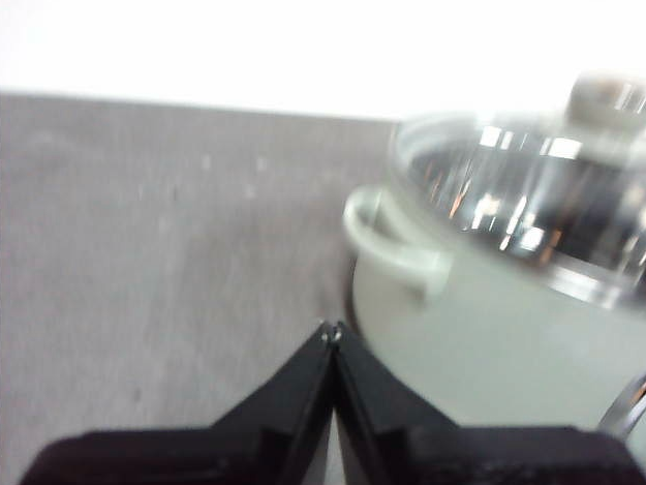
Q: The pot seen at (x=490, y=315) vs point (x=236, y=291), which is nearer the lens?
A: The pot seen at (x=490, y=315)
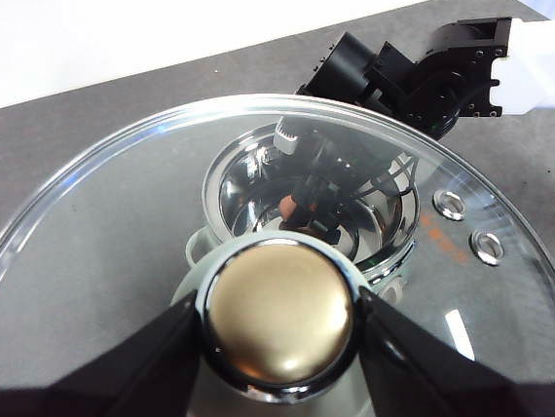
Q: Point (x=527, y=117) vs the lid seen at (x=107, y=261), which is nearer the lens?
A: The lid seen at (x=107, y=261)
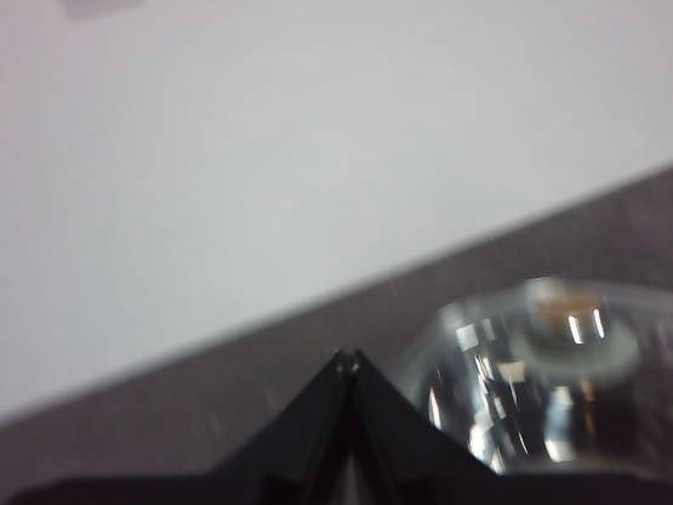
Q: Point (x=133, y=329) vs the lid seen at (x=558, y=373), which is nearer the lens?
A: The lid seen at (x=558, y=373)
